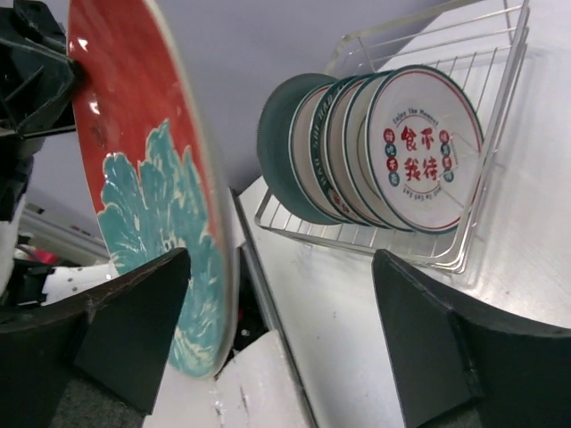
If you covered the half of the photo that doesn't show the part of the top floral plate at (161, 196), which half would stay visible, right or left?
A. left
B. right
A
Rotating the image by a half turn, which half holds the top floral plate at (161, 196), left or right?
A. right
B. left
A
